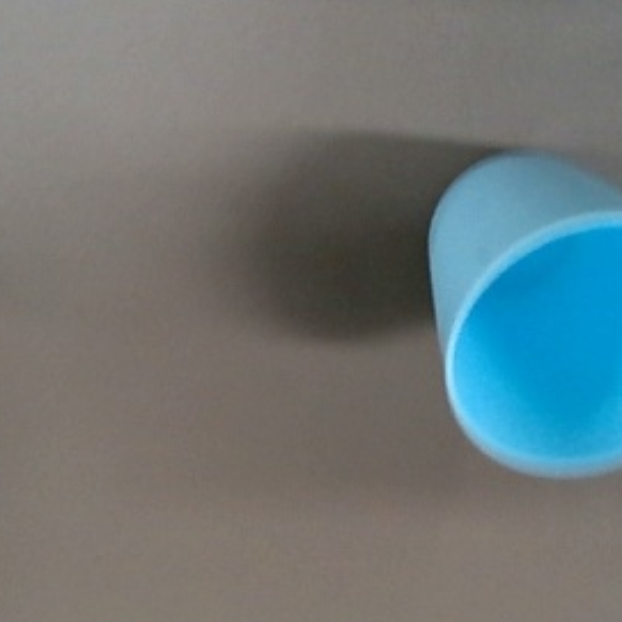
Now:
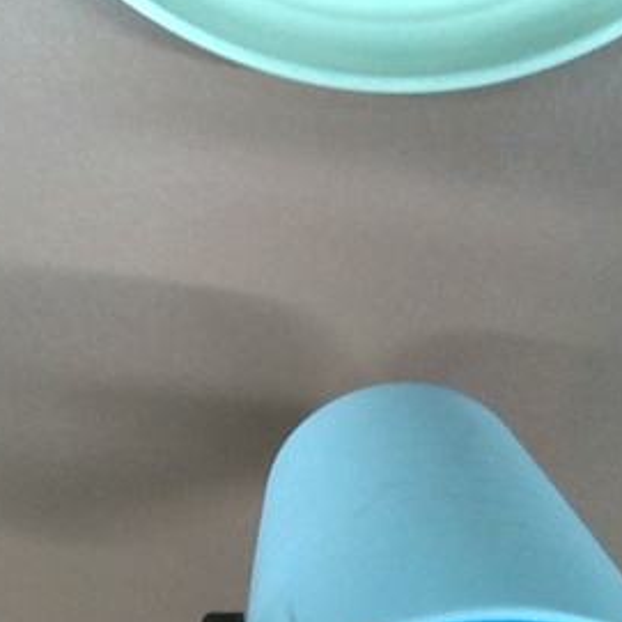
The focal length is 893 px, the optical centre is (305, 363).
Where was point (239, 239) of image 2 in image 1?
out of view
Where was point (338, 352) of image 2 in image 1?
[453, 77]
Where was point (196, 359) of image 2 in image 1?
[331, 91]
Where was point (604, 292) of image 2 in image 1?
out of view
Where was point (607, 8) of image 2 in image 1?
out of view
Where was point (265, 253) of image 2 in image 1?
out of view
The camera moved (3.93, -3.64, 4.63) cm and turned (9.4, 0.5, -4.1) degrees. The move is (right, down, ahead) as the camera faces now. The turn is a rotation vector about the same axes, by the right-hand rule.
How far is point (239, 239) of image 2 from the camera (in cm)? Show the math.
Match in image 1: out of view, so can't triangulate
Estimated depth ≈ 22.9 cm
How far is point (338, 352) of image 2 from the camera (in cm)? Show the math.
Match in image 1: (453, 77)
Lens distortion: small
Without the rotation = (453, 77) rotated by (-9.4, -0.5, 4.1) degrees = (454, 242)
Shift in x = 454 - 338 = 116 px
Pixels from centre = 454 - 305 = 149 px
Depth = (focal length · move right - pixels from centre · move ahead) / shift = (893 · 3.93 - 149 · 4.63) / 116 = (3509.49 - 689.87) / 116 = 2819.62 / 116 = 24.3 cm
